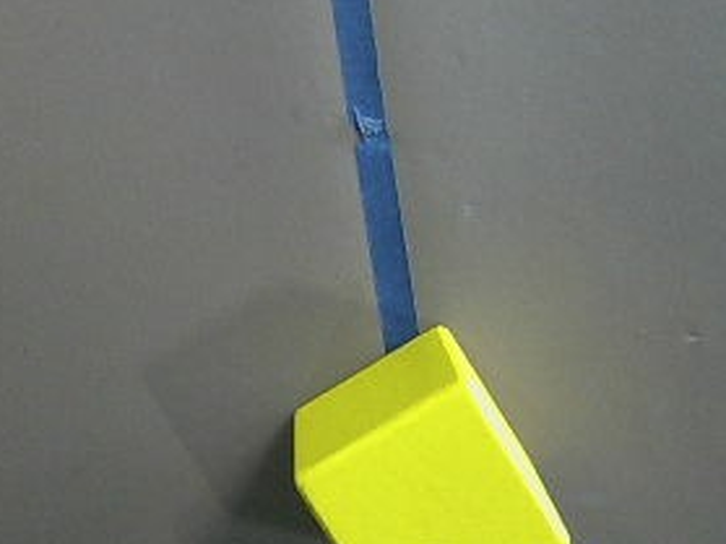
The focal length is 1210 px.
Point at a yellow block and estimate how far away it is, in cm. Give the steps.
Pixel: (417, 480)
Endpoints: (330, 541), (511, 432)
Size in the image = sqrt((511 - 330)^2 + (541 - 432)^2) = 211 px
True size ≈ 5.0 cm
Depth = focal length * true size / size in the image = 1210 * 5.0 / 211 = 28.7 cm
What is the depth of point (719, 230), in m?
0.32
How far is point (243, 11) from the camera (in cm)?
32.4
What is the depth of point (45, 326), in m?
0.34
